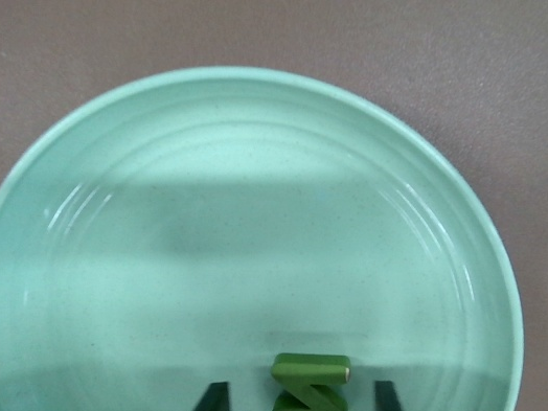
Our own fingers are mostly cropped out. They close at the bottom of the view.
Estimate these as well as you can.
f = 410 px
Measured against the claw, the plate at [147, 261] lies left.
